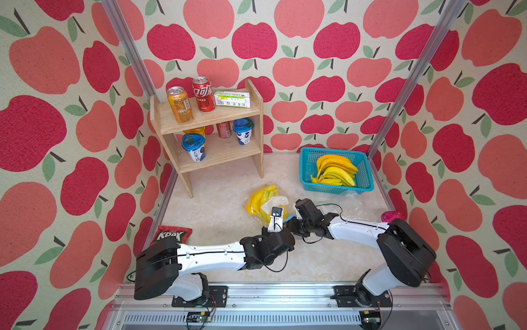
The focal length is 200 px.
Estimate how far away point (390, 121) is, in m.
1.060
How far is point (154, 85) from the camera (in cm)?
94.3
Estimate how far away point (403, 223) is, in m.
0.490
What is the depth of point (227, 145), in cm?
98.2
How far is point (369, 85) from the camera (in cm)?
95.9
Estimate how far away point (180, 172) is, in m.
0.878
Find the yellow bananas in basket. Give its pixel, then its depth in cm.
(341, 179), 103.7 cm
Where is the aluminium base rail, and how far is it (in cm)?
(245, 307), 81.7 cm
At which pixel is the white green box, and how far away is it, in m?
(222, 98), 0.783 m
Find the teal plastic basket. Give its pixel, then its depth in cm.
(333, 170), 104.1 cm
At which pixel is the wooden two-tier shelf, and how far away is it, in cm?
(222, 136), 98.8 cm
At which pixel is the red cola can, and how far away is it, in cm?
(202, 86), 70.2 cm
